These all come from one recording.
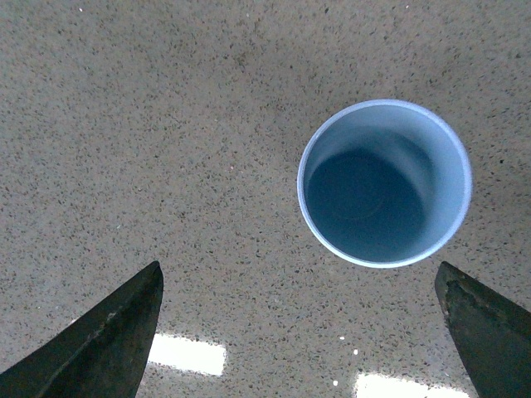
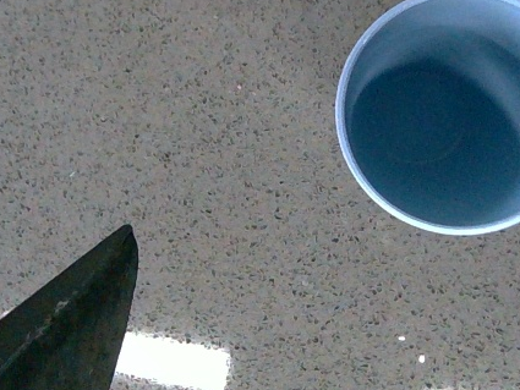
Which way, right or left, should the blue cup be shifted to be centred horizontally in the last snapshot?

left

